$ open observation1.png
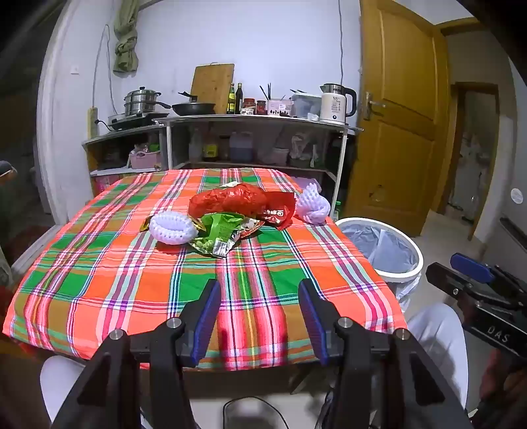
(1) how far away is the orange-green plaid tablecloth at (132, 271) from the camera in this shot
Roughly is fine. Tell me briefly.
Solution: Roughly 220 millimetres from the viewpoint.
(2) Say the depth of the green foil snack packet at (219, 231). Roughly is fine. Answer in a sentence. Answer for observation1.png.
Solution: I'd estimate 267 millimetres.
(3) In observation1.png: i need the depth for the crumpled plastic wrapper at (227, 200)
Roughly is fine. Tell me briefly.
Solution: 291 millimetres.
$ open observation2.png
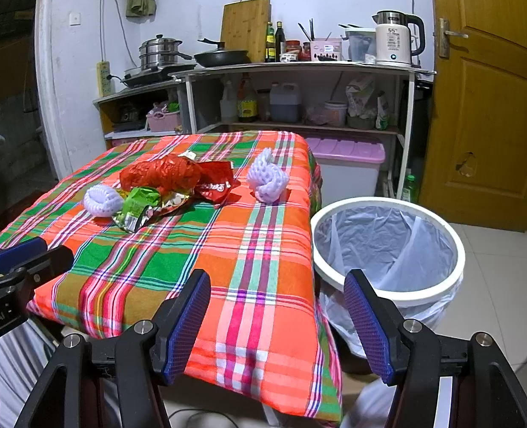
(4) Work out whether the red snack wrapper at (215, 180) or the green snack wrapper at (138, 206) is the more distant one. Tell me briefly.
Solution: the red snack wrapper
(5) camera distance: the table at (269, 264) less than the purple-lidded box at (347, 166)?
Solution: Yes
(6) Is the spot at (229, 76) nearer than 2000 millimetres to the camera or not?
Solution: Yes
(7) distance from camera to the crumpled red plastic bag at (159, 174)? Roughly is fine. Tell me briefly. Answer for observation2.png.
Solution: Around 329 millimetres.
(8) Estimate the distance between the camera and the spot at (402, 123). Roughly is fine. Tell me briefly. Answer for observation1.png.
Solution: Close to 957 millimetres.
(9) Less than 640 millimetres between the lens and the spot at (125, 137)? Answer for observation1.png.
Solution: No
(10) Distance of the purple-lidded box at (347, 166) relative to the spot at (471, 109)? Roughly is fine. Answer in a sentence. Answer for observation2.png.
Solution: They're about 663 millimetres apart.
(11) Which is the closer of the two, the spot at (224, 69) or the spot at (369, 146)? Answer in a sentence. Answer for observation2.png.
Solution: It's the spot at (224, 69).
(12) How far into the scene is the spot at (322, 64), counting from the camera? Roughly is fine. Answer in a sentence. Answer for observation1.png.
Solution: I'd say 1079 millimetres.
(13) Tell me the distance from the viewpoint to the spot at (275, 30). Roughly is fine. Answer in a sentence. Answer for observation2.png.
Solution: The depth is 1213 millimetres.
